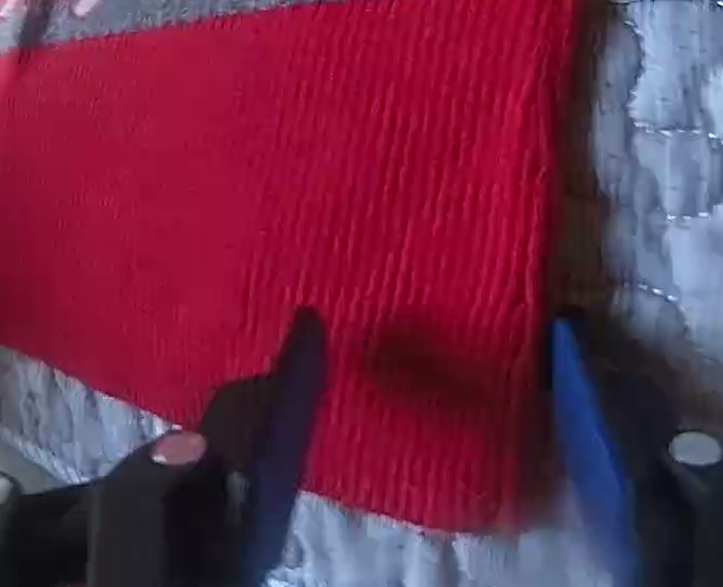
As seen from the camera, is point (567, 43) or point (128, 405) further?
point (128, 405)

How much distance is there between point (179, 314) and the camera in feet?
0.563

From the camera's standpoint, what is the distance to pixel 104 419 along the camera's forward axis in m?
0.198

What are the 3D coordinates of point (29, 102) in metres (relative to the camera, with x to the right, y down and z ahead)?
(-0.121, -0.062, 0.208)

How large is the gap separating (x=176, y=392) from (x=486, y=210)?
9.9 centimetres

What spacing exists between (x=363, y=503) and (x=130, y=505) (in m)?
0.077

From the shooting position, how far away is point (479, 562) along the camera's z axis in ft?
0.435

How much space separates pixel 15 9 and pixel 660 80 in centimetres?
23.3

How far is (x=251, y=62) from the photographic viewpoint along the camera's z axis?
15.6cm

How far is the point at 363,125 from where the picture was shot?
139 mm

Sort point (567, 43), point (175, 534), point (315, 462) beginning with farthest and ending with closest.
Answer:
point (315, 462) > point (567, 43) > point (175, 534)

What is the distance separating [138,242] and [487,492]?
0.115 meters

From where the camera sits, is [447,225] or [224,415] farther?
[447,225]

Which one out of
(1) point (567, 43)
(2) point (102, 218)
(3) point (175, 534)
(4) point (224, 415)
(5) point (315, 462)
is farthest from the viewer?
(2) point (102, 218)

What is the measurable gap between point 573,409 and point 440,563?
0.061 meters

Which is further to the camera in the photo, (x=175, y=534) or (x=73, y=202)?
(x=73, y=202)

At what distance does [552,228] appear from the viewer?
0.384 feet

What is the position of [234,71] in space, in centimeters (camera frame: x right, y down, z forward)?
(-3.3, -5.5, 15.9)

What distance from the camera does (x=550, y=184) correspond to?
0.116m

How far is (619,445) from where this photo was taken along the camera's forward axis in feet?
0.264

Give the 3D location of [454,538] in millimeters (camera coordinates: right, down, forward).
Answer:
(19, 53, 135)

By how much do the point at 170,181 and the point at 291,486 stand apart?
0.104 meters

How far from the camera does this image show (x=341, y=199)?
5.60 inches
